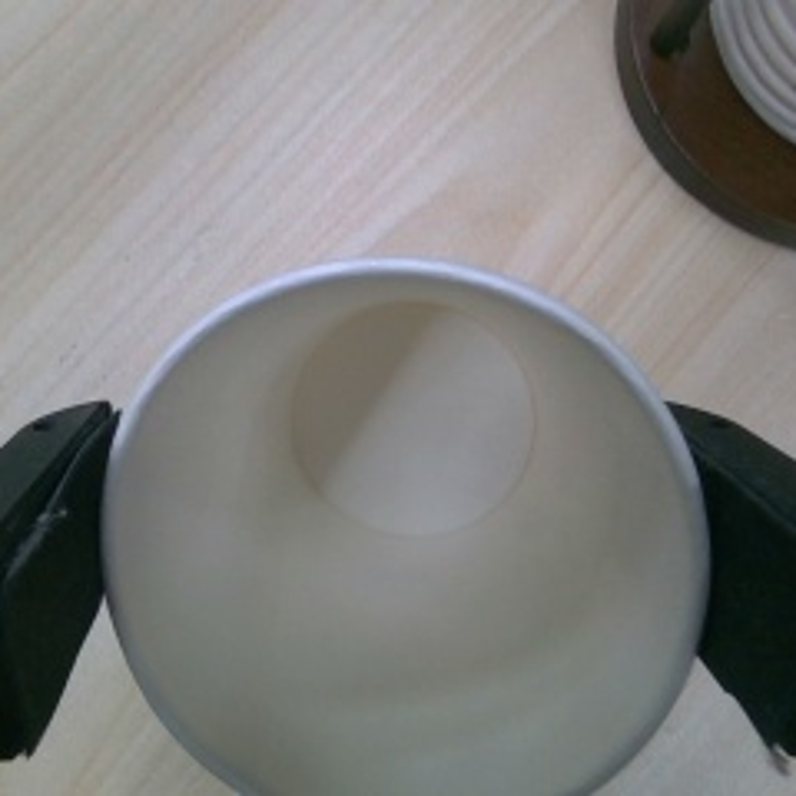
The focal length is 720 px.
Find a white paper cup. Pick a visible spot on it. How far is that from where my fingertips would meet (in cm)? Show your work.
Where the fingertips would meet: pixel (363, 446), depth ~ 11.4 cm
White paper cup: pixel (406, 538), depth ~ 11.6 cm
Ahead = object depth - fingertip depth = 11.6 - 11.4 = 0.2 cm
Right of the fingertips ~ 0.7 cm
Down from the fingertips ~ 1.5 cm
Straight-line distance = sqrt(ahead**2 + right**2 + down**2) = sqrt(0.2**2 + 0.7**2 + 1.5**2) = 1.7 cm
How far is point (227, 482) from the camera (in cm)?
10.1
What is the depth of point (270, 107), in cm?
17.8
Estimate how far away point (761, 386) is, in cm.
16.5
